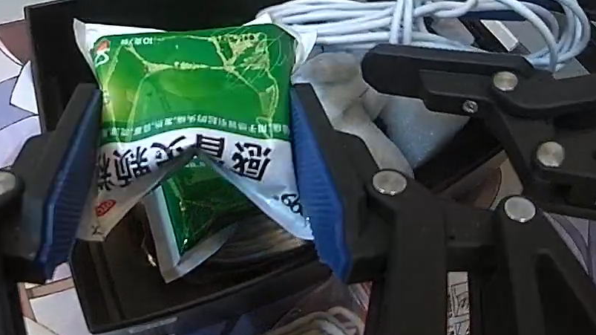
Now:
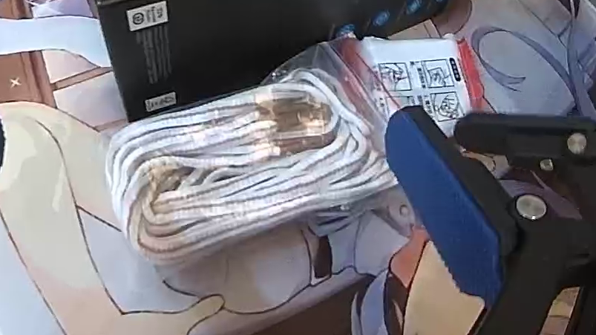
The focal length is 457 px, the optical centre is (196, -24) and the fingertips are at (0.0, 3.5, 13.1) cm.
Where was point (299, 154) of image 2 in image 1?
out of view
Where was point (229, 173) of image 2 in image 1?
out of view
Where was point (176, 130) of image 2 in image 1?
out of view
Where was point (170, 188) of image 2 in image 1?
out of view
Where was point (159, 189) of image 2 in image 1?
out of view
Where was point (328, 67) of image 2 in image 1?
[351, 305]
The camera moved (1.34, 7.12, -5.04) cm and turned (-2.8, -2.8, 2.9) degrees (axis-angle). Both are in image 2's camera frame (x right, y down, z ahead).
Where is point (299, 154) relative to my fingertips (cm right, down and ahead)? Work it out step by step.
Match in image 1: out of view, so can't triangulate
Depth by eye ≈ 14.6 cm
Right of the camera ≈ 3.5 cm
Down from the camera ≈ 6.1 cm
From the fingertips = (right, down, depth) - fingertips = (3.5, 6.1, 14.6) - (0.0, 3.5, 13.1) = (3.5, 2.6, 1.5) cm
Would closing now pinch that exact spot? no
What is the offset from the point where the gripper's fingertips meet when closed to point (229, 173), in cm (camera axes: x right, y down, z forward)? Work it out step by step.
Match in image 1: out of view, so can't triangulate
Depth by eye ≈ 14.5 cm
Right of the camera ≈ 1.1 cm
Down from the camera ≈ 6.7 cm
From the fingertips = (right, down, depth) - fingertips = (1.1, 6.7, 14.5) - (0.0, 3.5, 13.1) = (1.1, 3.2, 1.4) cm
Would closing now pinch that exact spot? no
